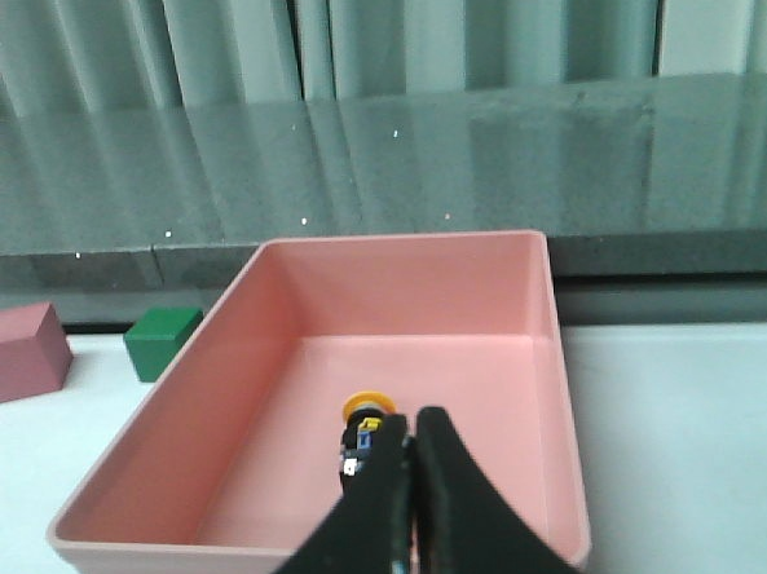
Q: lateral offset of the pink bin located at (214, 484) from the end effector's fingertips. Report lengths in centimeters. Number only. Count right as positive.
-13.5
up or down in the cam view to aim at the pink bin
down
Along the gripper's pointing direction, would the pink bin lie beyond a 39 cm advance? Yes or no?
no
